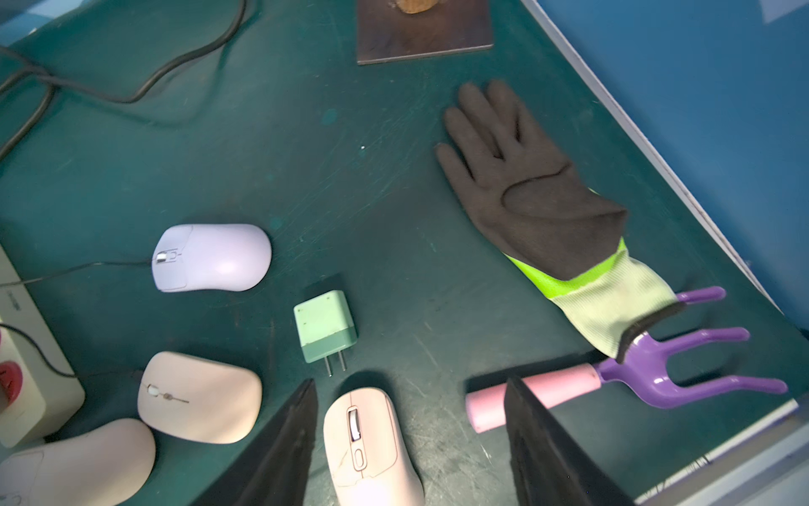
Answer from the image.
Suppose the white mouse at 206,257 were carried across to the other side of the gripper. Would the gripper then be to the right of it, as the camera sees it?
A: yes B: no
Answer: B
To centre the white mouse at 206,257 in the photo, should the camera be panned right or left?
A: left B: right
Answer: A
